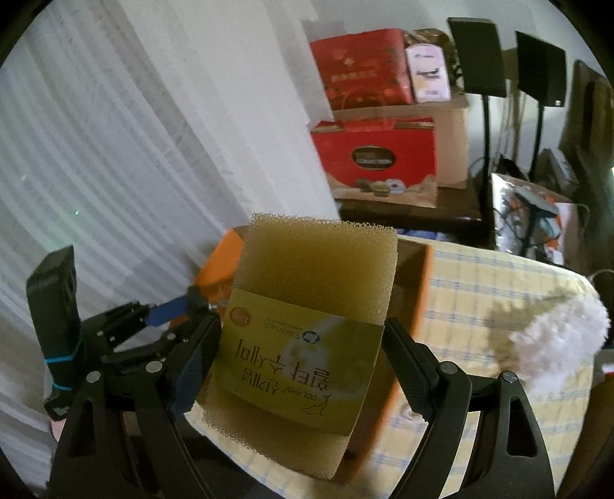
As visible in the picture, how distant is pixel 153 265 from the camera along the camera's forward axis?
42.8 cm

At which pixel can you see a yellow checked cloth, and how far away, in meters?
(480, 292), 0.243 meters

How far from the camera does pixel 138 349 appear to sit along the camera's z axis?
13.8 centimetres

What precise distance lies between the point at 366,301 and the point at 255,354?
0.051 m

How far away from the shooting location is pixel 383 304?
8.8 centimetres

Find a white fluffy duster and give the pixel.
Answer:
[557, 330]

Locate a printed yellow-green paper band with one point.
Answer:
[299,365]

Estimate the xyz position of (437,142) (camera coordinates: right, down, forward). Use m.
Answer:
(0.353, -0.290, 0.488)

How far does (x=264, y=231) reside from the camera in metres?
0.113

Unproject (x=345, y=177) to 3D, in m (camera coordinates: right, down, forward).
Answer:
(0.127, -0.217, 0.631)

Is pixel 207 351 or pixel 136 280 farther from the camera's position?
pixel 136 280

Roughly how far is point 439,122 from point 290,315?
603 millimetres

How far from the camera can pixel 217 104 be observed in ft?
0.956

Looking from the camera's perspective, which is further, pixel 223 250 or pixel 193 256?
pixel 193 256

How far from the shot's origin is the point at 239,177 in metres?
0.364

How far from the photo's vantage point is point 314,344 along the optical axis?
0.285 ft

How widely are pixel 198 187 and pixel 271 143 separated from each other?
0.523 feet

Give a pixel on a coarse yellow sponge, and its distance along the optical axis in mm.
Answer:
(319, 265), 98 mm

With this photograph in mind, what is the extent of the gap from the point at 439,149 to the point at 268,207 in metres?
0.468

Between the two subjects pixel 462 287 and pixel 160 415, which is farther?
pixel 462 287

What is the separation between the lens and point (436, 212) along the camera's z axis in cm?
56.3
